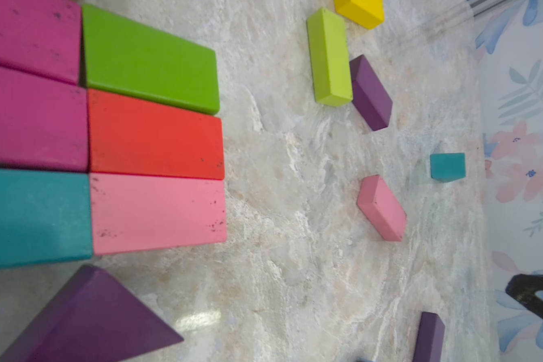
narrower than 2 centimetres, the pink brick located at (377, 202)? No.
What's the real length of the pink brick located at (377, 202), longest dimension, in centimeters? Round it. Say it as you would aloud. Six centimetres.
